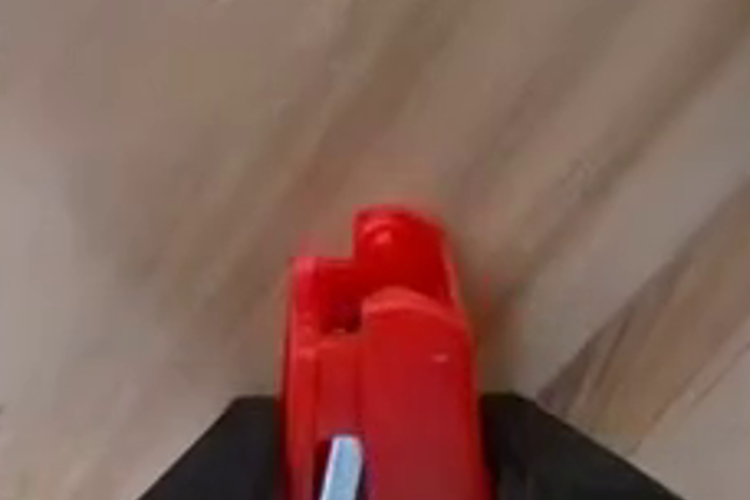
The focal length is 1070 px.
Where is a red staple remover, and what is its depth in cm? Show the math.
Location: (386, 449)
Opposite edges: (288, 431), (478, 429)
Span in the image = sqrt((478 - 288)^2 + (431 - 429)^2) = 190 px
Physical span ≈ 1.6 cm
Depth = focal length * physical span / span in the image = 1070 * 1.6 / 190 = 9.0 cm
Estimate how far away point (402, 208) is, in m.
0.095
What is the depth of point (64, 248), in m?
0.098
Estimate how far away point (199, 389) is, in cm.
10.6
